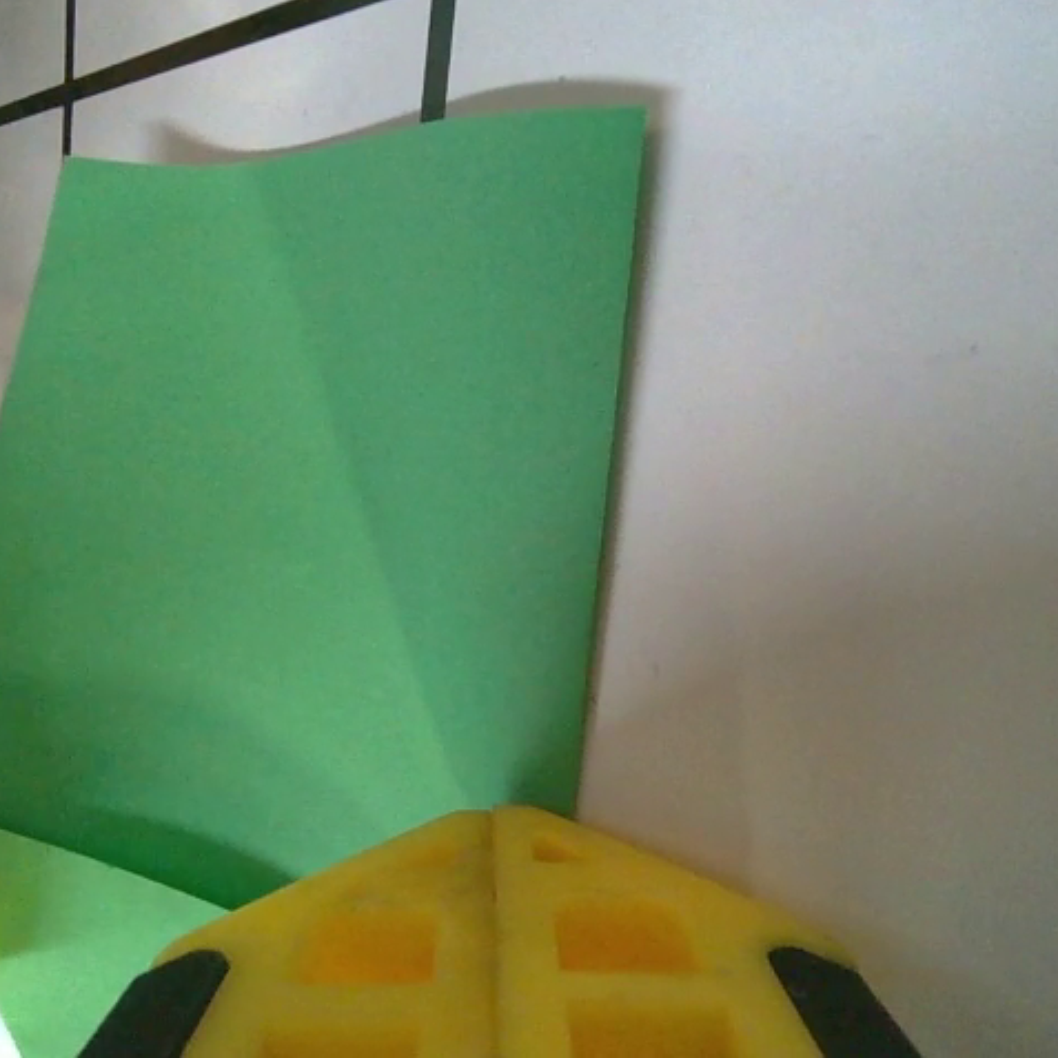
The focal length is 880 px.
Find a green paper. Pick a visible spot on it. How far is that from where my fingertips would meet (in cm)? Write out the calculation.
Where the fingertips would meet: at (491, 858), depth: about 9.3 cm
Green paper: at (267, 615), depth: about 11.4 cm
Forward = object depth - fingertip depth = 11.4 - 9.3 = 2.1 cm
Right of the fingertips: about -2.9 cm
Down from the fingertips: about -2.4 cm
Straight-line distance = sqrt(forward^2 + right^2 + down^2) = sqrt(2.1^2 + (-2.9)^2 + (-2.4)^2) = 4.3 cm
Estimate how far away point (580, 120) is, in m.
0.084
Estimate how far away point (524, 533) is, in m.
0.091
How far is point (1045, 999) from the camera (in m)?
0.063
